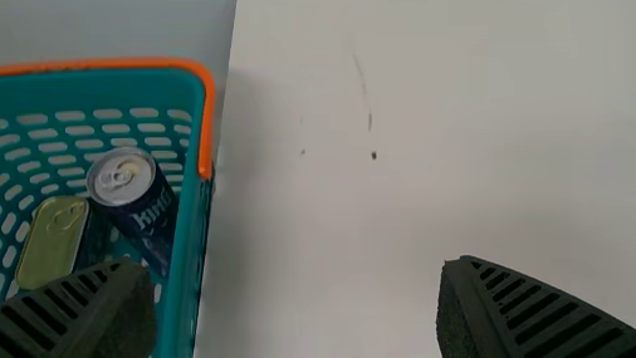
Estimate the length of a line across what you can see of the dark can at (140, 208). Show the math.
True size ≈ 5.4 cm
Edges: (118, 229), (168, 185)
Size in pixels = √((168 - 118)² + (229 - 185)²) = 67 px
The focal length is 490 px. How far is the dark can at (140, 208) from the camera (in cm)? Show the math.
Distance from the camera = focal length · true size / size in pixels = 490 · 5.4 / 67 = 39.5 cm
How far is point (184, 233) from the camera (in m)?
0.292
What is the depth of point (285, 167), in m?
0.397
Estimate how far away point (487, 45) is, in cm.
44.9
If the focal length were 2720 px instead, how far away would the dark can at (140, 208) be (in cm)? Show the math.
Distance from the camera = focal length · true size / size in pixels = 2720 · 5.4 / 67 = 219.2 cm
